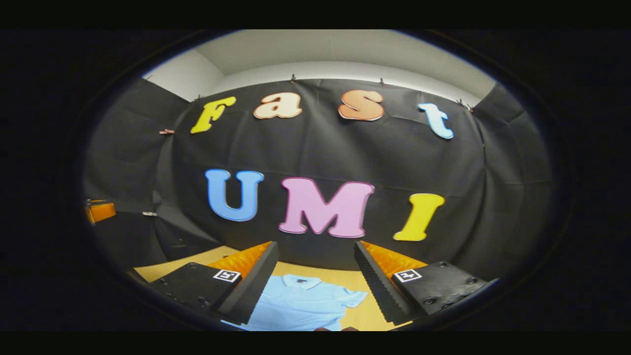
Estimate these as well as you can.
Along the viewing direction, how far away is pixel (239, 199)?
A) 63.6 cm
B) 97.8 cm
A
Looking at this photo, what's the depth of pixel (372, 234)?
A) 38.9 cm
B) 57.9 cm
B
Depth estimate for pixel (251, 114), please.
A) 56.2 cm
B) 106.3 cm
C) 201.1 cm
A
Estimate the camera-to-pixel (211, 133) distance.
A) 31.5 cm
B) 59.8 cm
B
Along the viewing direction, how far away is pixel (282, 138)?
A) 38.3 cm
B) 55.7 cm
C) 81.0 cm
B
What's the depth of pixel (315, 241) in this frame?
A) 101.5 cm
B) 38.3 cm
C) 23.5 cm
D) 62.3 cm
D
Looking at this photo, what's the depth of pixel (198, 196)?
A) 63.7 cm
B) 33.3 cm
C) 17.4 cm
A
